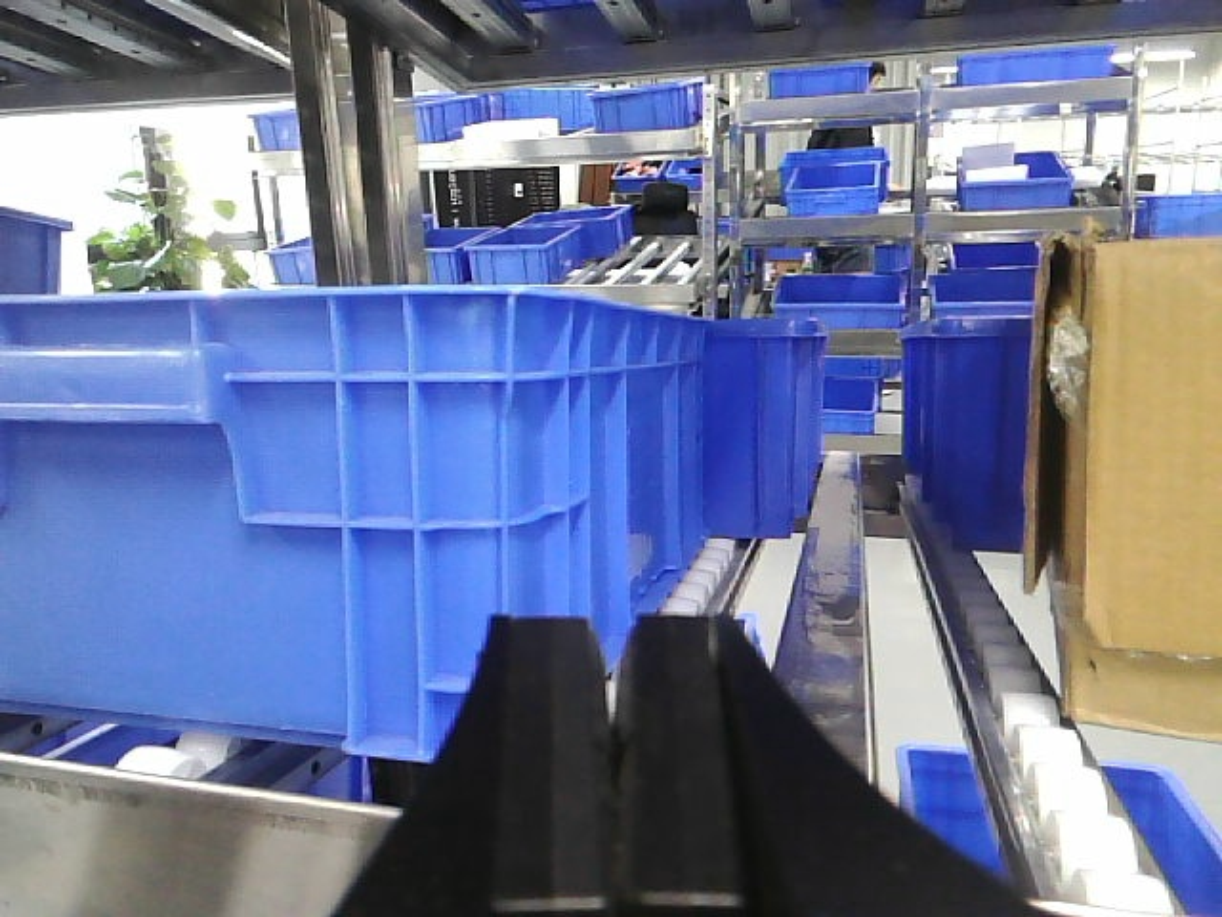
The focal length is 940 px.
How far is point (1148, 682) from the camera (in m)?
0.386
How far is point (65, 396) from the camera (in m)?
0.342
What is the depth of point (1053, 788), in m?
0.346
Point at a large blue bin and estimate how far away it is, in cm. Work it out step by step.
Pixel: (281, 497)
Edges: (352, 291), (352, 749)
Apparent size = 749 - 291 = 458 px
True size ≈ 16.5 cm
Distance from the camera = focal length · true size / apparent size = 940 · 16.5 / 458 = 33.9 cm
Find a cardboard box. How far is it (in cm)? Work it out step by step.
Pixel: (1127, 472)
Edges: (1123, 243), (1123, 725)
Apparent size = 725 - 243 = 482 px
True size ≈ 19.6 cm
Distance from the camera = focal length · true size / apparent size = 940 · 19.6 / 482 = 38.2 cm
